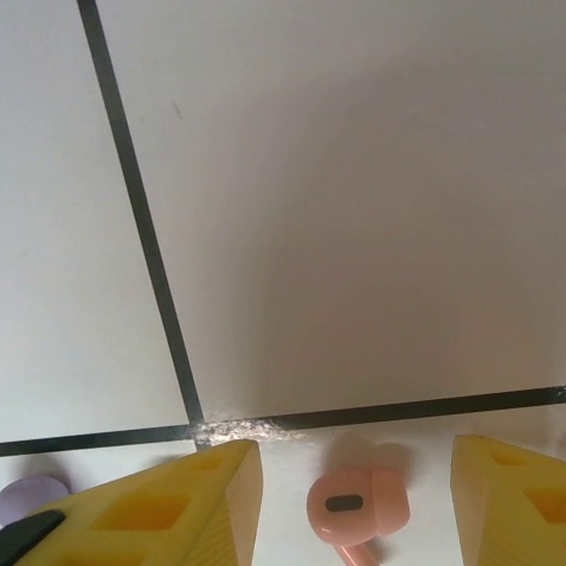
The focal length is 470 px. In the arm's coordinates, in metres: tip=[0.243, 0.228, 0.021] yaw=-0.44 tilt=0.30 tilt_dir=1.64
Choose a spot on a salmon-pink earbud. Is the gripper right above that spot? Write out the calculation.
Salmon-pink earbud: at (354, 506)
Going straight down, the gripper lands at: (363, 429)
Gap right in the image ≈ -0.001 m
Gap up in the image ≈ -0.013 m
Image right, in the arm's axes = (cos(yaw), sin(yaw)) = (cos(-0.44), sin(-0.44)) = (0.905, -0.426)
Image up, in the arm's axes = (-sin(yaw), cos(yaw)) = (0.426, 0.905)
Move = gap right × image right + gap up × image up = -0.001 × (0.905, -0.426) + (-0.013) × (0.426, 0.905) = (-0.006, -0.011) m
New position = tip + move = (0.243, 0.228) + (-0.006, -0.011) = (0.237, 0.217) m
Distance to move = √((-0.006)² + (-0.011)²) = 0.013 m
Lined up (within 0.02 m)? 0.013 < 0.02, so yes
